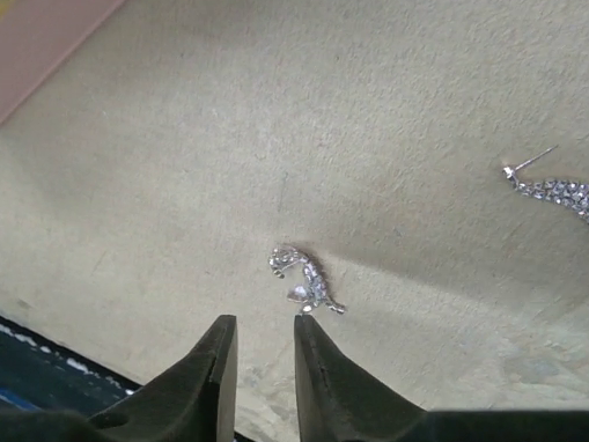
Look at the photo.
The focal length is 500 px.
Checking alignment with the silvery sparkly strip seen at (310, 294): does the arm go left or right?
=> Right
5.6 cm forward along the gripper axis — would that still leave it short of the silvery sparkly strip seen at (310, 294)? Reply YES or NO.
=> NO
